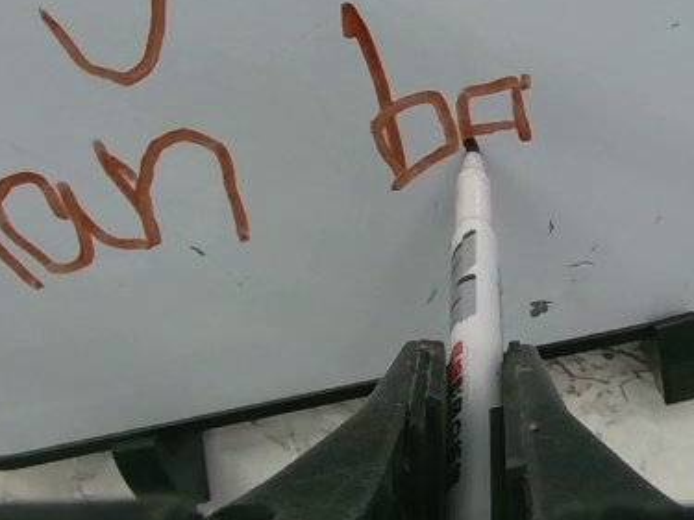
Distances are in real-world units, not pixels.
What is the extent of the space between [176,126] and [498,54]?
77 mm

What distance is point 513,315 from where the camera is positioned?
0.739 ft

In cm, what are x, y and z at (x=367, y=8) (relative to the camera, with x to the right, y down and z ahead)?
(0.5, -5.5, 17.9)

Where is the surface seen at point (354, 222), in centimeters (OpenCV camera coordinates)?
(0.3, -1.0, 21.2)

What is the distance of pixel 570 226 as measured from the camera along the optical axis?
8.19 inches

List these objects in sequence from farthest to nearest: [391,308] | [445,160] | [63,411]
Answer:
[63,411] > [391,308] > [445,160]

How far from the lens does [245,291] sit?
22.6cm

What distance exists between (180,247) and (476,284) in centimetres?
9.3

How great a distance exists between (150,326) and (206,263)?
27 millimetres

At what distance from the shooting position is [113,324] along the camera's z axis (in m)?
0.235

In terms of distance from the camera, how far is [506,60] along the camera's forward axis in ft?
0.601

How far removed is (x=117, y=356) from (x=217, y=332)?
0.097 feet

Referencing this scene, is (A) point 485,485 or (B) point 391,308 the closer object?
(A) point 485,485

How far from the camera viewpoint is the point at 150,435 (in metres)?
0.255

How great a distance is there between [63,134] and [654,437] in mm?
186

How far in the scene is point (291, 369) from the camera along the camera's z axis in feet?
0.790

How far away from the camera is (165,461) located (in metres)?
0.252

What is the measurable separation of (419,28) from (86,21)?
0.234ft

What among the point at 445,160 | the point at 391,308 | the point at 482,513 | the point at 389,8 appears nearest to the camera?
the point at 482,513

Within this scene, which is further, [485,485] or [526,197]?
[526,197]

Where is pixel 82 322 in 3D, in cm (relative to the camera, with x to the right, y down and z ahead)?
(-7.0, 1.7, 23.5)

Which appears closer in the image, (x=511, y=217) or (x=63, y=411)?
(x=511, y=217)

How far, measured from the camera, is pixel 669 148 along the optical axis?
0.193 meters
